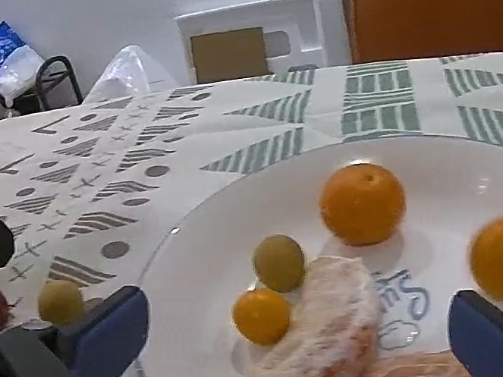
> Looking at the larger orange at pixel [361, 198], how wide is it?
About 0.043m.
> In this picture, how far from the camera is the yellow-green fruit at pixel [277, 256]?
Its depth is about 0.262m.
